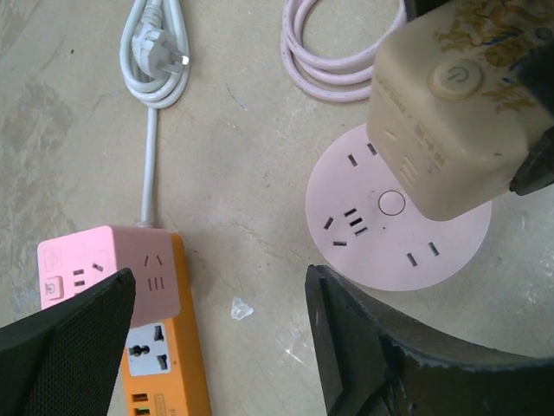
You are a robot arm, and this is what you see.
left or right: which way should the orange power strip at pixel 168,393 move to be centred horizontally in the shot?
right
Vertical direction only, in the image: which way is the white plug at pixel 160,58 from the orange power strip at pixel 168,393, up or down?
up
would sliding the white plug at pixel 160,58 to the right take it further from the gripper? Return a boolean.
False
